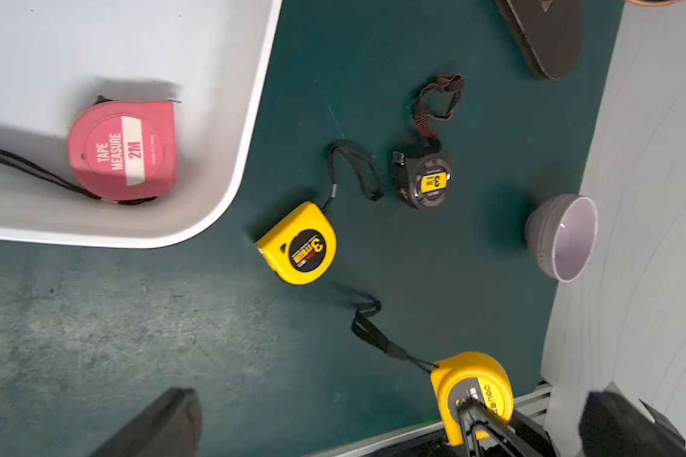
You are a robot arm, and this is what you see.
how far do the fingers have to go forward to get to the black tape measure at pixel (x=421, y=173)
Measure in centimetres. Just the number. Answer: 29.4
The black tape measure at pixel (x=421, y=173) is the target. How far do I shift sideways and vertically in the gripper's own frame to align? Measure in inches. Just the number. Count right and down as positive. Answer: [+1.1, +3.0]
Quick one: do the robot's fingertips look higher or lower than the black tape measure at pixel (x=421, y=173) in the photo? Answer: lower
